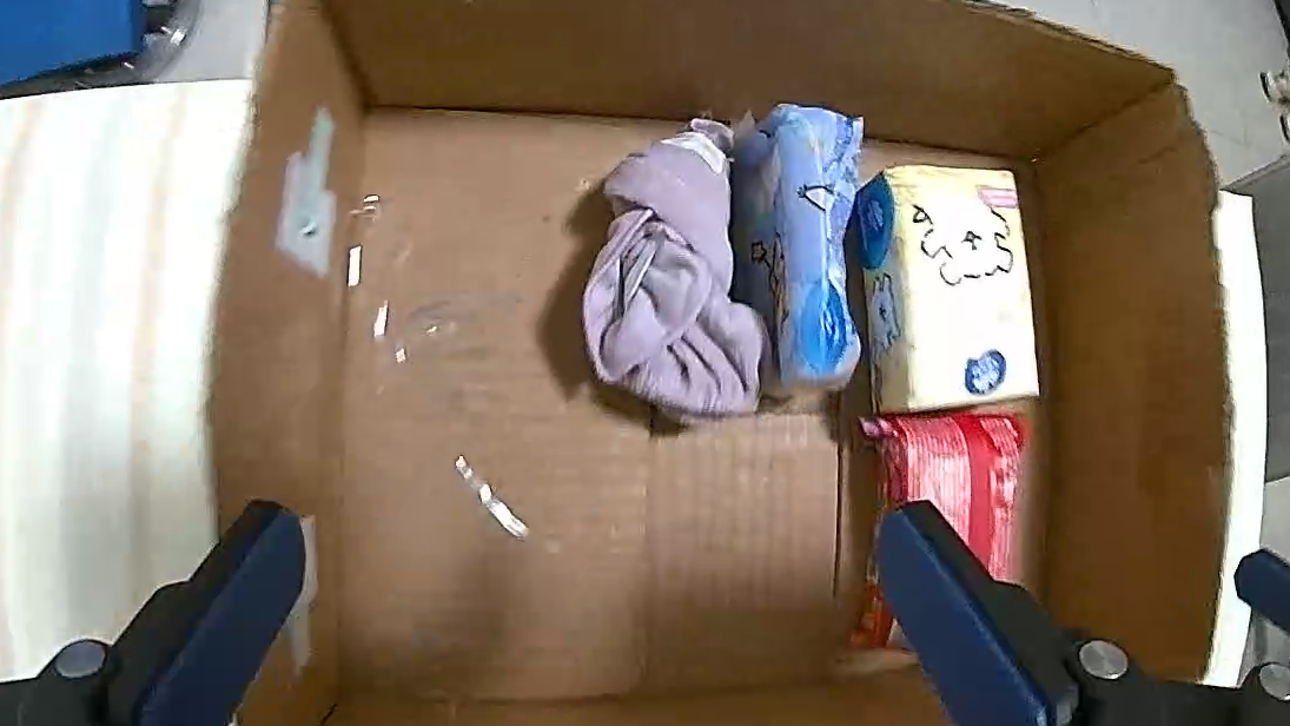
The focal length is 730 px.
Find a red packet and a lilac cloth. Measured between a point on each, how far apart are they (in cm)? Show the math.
Red packet: pixel (952, 487), depth ≈ 24.8 cm
Lilac cloth: pixel (665, 285), depth ≈ 24.9 cm
Offset in the image plane ≈ 13.8 cm
Depth offset = 24.9 - 24.8 = 0.1 cm
Distance = √(offset in the image plane² + depth offset²) = √(13.8² + 0.1²) = 13.8 cm
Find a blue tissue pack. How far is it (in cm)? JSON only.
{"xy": [799, 250], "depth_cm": 23.6}
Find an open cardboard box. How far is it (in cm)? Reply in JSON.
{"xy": [301, 344], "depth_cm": 22.8}
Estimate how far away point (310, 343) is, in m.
0.237
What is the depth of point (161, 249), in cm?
28.2
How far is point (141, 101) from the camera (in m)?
0.290
